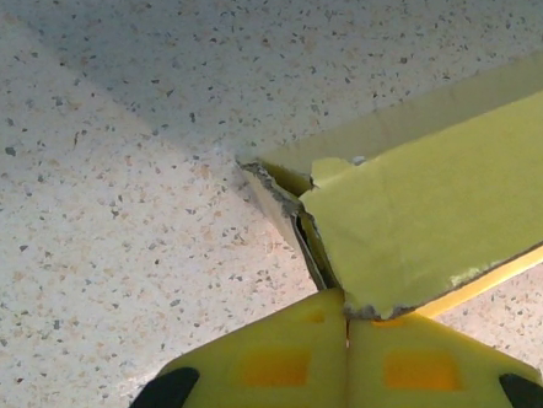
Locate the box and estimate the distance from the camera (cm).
(514, 165), 9.5 cm

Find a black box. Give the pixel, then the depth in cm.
not in frame

